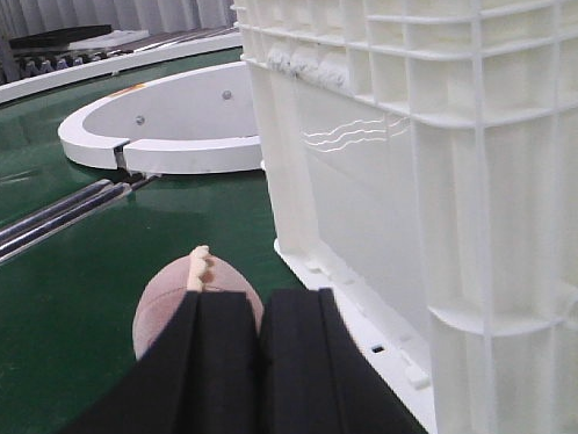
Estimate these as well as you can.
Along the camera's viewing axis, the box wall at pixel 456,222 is 23.7 cm out.
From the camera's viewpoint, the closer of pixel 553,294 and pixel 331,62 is pixel 553,294.
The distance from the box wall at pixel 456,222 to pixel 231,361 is 16.3 cm.
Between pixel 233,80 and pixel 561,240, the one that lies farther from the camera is pixel 233,80.
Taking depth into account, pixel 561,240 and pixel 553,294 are 2.1 cm apart.
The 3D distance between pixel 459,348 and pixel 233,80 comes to 103.5 cm.
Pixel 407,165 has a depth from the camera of 26.1 cm.
